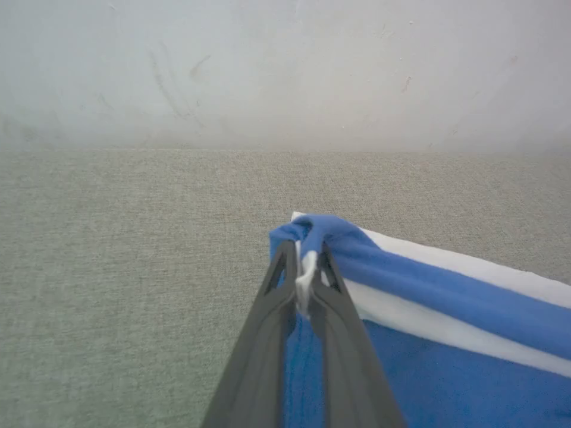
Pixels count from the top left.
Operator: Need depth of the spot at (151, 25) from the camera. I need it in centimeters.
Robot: 24.8 cm
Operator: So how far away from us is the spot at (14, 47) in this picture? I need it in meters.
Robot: 0.251 m
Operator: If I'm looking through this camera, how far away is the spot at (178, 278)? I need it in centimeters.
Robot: 16.6 cm
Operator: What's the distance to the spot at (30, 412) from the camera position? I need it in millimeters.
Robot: 123 mm
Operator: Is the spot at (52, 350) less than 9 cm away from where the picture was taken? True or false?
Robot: false
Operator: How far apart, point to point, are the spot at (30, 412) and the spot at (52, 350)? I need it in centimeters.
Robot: 2.5 cm
